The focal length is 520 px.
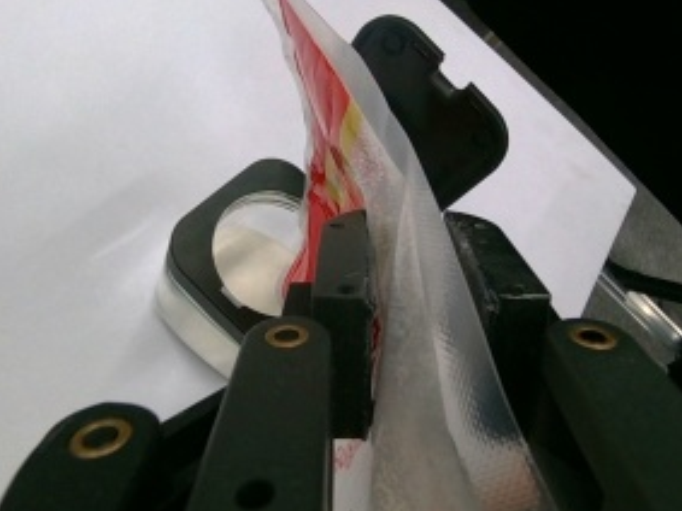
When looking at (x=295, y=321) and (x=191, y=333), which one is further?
(x=191, y=333)

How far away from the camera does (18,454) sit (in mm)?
231

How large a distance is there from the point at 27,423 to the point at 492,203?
316mm

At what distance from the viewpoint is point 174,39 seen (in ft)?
1.092

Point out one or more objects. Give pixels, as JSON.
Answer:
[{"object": "pouch", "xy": [410, 273]}]

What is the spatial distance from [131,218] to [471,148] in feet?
0.612

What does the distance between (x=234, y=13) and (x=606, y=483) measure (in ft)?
1.217

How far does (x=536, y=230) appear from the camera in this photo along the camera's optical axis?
0.395 m

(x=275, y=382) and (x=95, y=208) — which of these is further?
(x=95, y=208)

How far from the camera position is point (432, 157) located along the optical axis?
0.650ft

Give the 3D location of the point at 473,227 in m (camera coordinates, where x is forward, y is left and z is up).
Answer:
(0.106, -0.027, 0.006)

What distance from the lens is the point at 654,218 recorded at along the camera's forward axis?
1.405 m

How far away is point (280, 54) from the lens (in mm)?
361

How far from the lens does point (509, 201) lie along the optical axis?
39.4cm

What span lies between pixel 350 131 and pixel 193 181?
20.2cm

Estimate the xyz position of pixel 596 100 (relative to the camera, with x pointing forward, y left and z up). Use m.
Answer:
(1.074, -0.536, 0.326)

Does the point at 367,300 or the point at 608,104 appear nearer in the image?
the point at 367,300

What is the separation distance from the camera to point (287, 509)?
50mm
